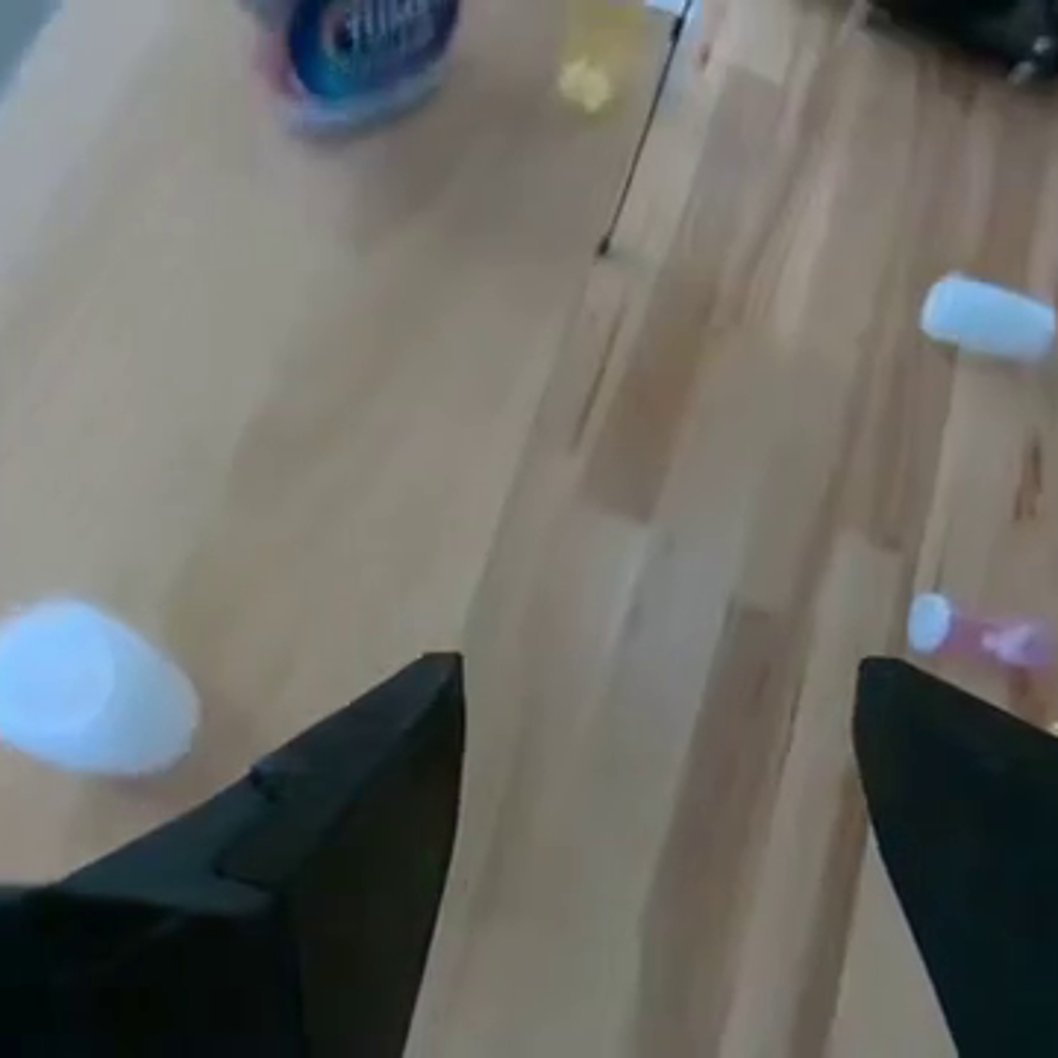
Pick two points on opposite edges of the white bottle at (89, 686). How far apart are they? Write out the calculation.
Real size ≈ 3.4 cm
Opposite edges: (52, 762), (121, 623)
Size in the image = √((121 - 52)² + (762 - 623)²) = 155 px
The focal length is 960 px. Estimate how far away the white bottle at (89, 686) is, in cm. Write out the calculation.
Depth = focal length × real size / size in the image = 960 × 3.4 / 155 = 21.1 cm
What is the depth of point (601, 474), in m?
0.454
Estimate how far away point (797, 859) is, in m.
0.413
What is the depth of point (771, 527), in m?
0.459
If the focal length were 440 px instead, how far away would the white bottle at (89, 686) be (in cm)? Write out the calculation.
Depth = focal length × real size / size in the image = 440 × 3.4 / 155 = 9.7 cm
